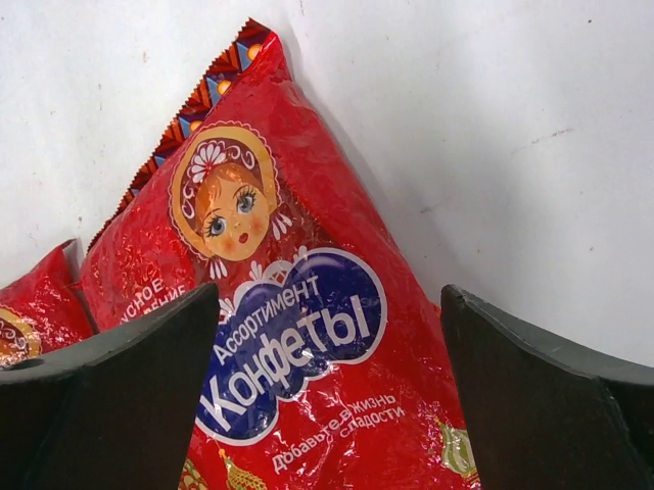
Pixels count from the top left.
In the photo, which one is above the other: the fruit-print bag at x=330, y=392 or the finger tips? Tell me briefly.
The finger tips appear above the fruit-print bag at x=330, y=392 in the photo.
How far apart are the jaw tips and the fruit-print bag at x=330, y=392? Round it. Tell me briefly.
The straight-line distance between the gripper tips and the fruit-print bag at x=330, y=392 is 5cm.
